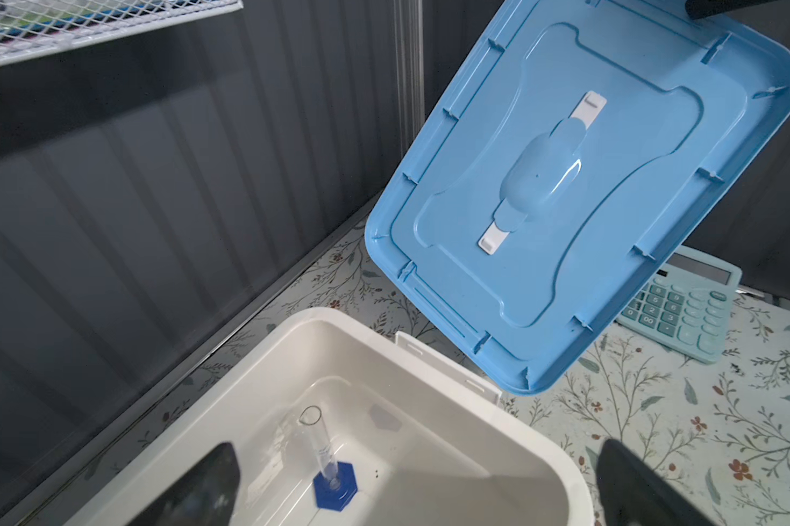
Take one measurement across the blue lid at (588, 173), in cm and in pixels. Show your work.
True span ≈ 25.0 cm
Edge pixels: (460, 69), (677, 245)
Apparent span = √((677 − 460)² + (245 − 69)²) = 279 px
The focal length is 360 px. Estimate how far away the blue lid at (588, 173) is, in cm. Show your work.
Distance from the camera = focal length × true span ÷ apparent span = 360 × 25.0 ÷ 279 = 32.3 cm
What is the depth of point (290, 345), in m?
0.28
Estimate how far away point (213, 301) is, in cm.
50.0
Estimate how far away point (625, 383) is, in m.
0.42
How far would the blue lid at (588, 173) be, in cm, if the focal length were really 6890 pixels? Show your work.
Distance from the camera = focal length × true span ÷ apparent span = 6890 × 25.0 ÷ 279 = 617.4 cm
